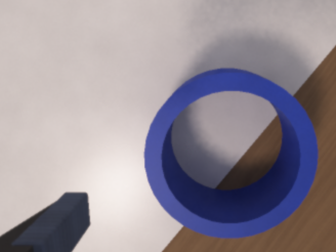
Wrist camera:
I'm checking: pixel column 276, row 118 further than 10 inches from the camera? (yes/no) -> No
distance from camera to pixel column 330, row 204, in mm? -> Roughly 227 millimeters from the viewpoint.
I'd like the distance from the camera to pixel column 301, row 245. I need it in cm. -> Roughly 23.6 centimeters.
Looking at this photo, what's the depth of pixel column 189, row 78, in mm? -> About 221 millimeters from the camera.
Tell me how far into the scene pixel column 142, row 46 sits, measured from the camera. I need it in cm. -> 22.0 centimeters, roughly.
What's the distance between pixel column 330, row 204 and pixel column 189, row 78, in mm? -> Roughly 135 millimeters.
